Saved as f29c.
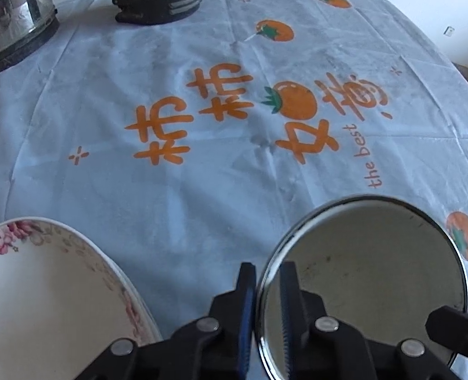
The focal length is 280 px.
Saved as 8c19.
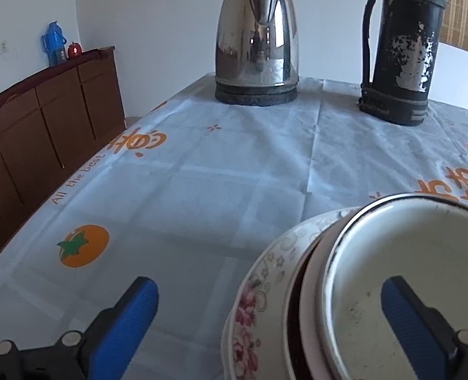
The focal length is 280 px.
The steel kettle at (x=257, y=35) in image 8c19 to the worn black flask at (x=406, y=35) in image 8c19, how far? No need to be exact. I'd say 10in.
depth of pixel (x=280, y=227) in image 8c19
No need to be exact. Its depth is about 9in.
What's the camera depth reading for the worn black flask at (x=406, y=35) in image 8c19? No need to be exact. It's about 13in away.
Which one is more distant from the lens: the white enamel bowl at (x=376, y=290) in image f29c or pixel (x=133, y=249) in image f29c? Pixel (x=133, y=249) in image f29c.
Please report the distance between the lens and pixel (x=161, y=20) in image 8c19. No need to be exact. The depth is 67in.
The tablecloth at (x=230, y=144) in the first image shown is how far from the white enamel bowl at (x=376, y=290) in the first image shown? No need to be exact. Straight line: 6in.
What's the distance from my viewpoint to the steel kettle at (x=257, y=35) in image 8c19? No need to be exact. Estimated at 16in.
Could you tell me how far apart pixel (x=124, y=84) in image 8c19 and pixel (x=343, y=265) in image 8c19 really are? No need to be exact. Roughly 98in.
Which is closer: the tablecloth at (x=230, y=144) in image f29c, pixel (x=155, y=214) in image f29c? Pretty sure it's pixel (x=155, y=214) in image f29c.
